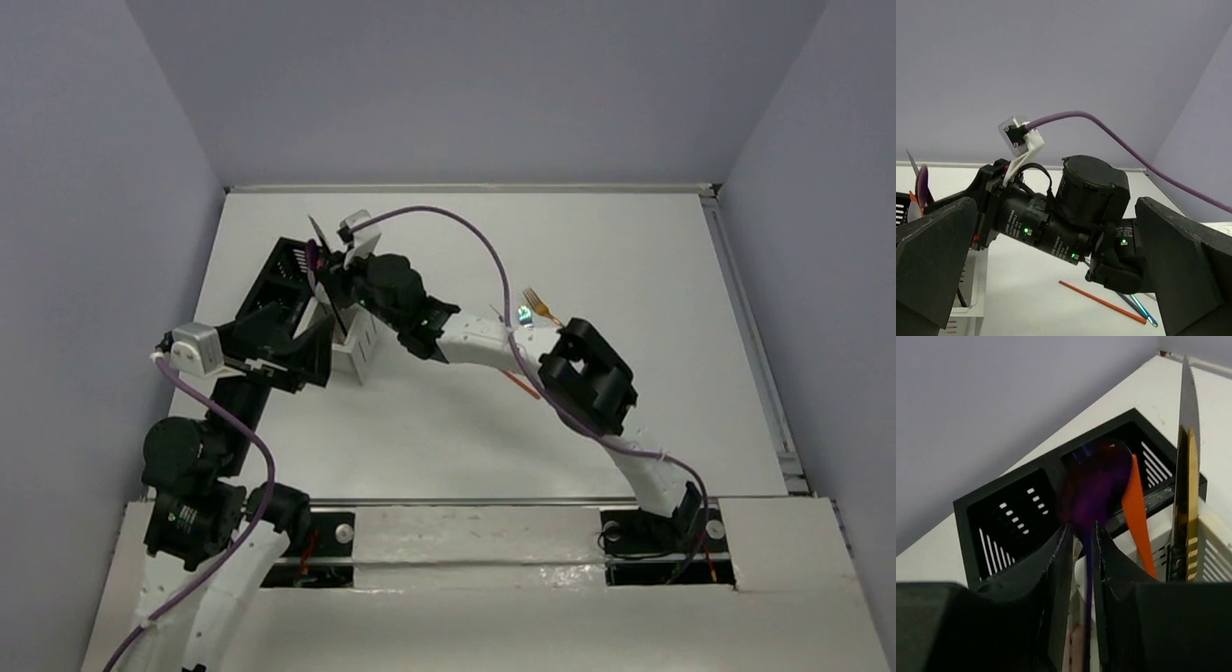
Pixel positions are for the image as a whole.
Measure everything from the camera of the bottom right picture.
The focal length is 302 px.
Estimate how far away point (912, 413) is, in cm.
37.0
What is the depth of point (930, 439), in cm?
39.9
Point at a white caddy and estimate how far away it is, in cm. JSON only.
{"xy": [1228, 550], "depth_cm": 18.1}
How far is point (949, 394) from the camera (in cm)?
38.6
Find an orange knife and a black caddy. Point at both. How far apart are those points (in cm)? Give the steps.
Orange knife: at (1135, 511), depth ≈ 18.3 cm
Black caddy: at (1015, 511), depth ≈ 28.3 cm
Difference across the image ≈ 9.9 cm
Depth difference = 28.3 - 18.3 = 10.0 cm
Total distance = √(difference across the image² + depth difference²) = √(9.9² + 10.0²) = 14.1 cm
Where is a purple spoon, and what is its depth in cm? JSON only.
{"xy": [1095, 489], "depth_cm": 16.4}
